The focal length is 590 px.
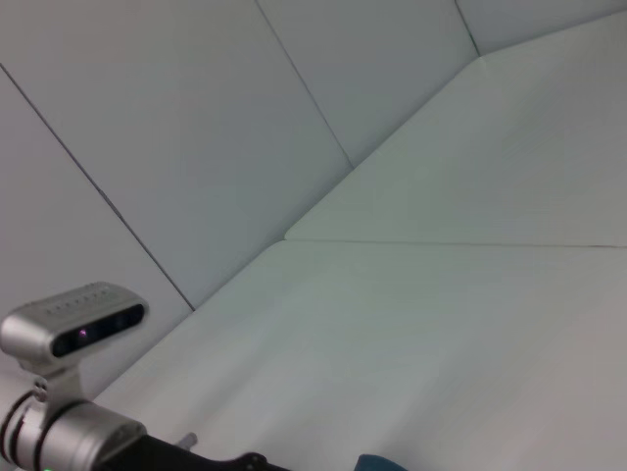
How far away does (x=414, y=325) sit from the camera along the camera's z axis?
551 mm

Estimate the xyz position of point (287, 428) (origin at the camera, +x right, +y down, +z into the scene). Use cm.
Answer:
(-2.8, 16.8, 52.9)

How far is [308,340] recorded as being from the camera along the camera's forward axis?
25.19 inches

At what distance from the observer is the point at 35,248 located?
800 millimetres

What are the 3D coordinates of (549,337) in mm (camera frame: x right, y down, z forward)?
(170, 73, 444)

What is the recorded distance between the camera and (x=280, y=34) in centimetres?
96.9

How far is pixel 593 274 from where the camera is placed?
474 mm

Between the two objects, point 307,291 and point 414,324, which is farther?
point 307,291

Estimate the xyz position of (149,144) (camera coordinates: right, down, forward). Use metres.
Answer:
(-0.247, -0.137, 0.869)

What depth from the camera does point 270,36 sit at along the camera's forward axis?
959 millimetres

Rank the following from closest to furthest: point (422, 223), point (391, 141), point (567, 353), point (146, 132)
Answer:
1. point (567, 353)
2. point (422, 223)
3. point (146, 132)
4. point (391, 141)

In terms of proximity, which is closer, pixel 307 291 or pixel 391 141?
pixel 307 291

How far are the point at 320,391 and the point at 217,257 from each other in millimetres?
437

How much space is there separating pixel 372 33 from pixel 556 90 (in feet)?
1.206

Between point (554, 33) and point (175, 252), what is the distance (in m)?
0.742

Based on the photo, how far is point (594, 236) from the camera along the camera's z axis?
0.514 meters

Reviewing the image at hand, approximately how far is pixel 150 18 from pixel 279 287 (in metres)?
0.427

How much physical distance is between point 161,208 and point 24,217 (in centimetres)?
18.1

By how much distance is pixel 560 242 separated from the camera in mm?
533

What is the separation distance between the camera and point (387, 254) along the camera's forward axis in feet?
2.307

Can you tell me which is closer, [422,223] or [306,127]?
[422,223]

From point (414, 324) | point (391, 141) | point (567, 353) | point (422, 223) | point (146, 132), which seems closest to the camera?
point (567, 353)

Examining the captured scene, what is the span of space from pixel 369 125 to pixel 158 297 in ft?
1.575
